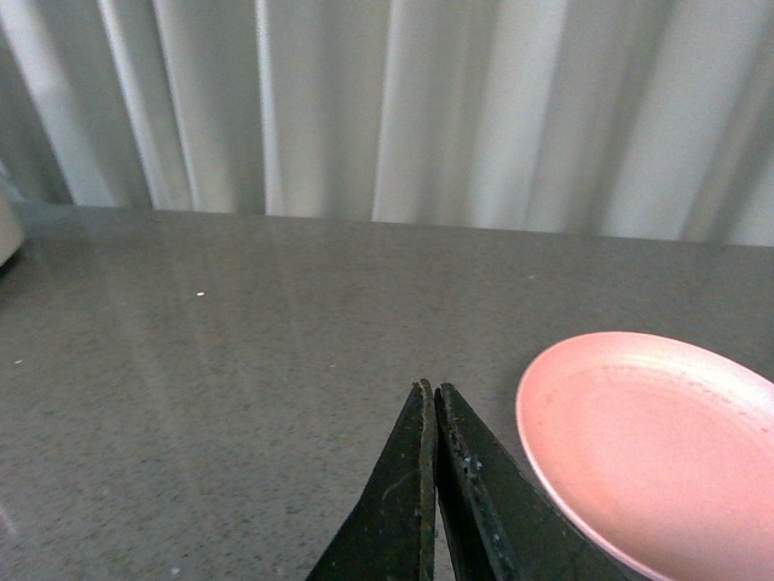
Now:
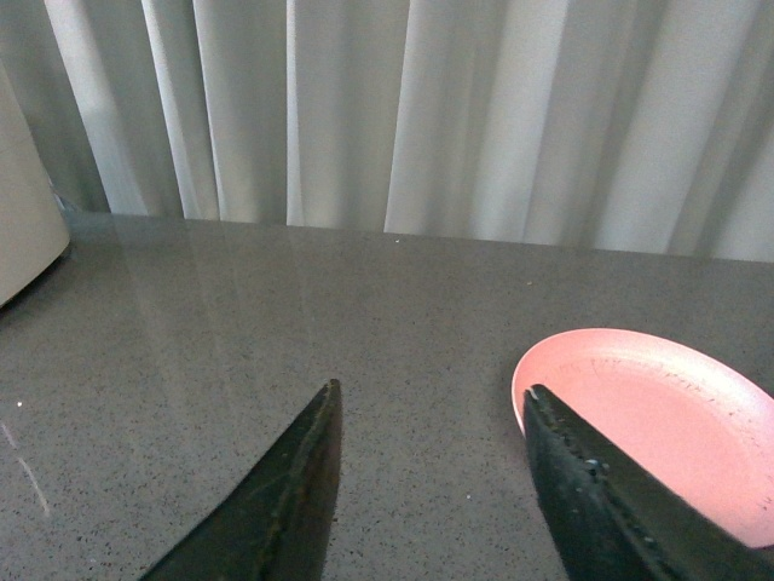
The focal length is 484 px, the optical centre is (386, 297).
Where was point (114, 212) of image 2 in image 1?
[76, 203]
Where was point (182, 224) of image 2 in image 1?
[151, 216]
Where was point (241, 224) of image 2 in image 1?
[216, 215]
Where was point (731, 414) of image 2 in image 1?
[764, 431]
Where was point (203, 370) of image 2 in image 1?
[168, 388]
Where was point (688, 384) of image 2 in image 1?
[714, 394]
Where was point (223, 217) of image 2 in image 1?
[196, 205]
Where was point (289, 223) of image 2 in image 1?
[269, 212]
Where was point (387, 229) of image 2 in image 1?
[376, 216]
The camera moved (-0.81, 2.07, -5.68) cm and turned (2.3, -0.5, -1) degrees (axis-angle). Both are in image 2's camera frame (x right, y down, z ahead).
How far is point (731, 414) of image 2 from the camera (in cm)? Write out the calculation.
In image 1: (764, 431)
Lens distortion: small
Without the rotation = (764, 431) rotated by (-2.3, 0.5, 1) degrees = (773, 460)
Parallax in y = 460 - 414 = 46 px
Pixels from centre = 460 - 297 = 163 px
Depth = (focal length * move down - pixels from centre * move ahead) / parallax = (484 * 2.07 - 163 * (-5.68)) / 46 = (1001.88 - (-925.84)) / 46 = 1927.72 / 46 = 41.9 cm
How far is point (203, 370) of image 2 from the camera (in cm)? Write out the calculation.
In image 1: (168, 388)
Lens distortion: small
Without the rotation = (168, 388) rotated by (-2.3, 0.5, 1) degrees = (170, 404)
Parallax in y = 404 - 370 = 34 px
Pixels from centre = 404 - 297 = 107 px
Depth = (focal length * move down - pixels from centre * move ahead) / parallax = (484 * 2.07 - 107 * (-5.68)) / 34 = (1001.88 - (-607.76)) / 34 = 1609.64 / 34 = 47.3 cm
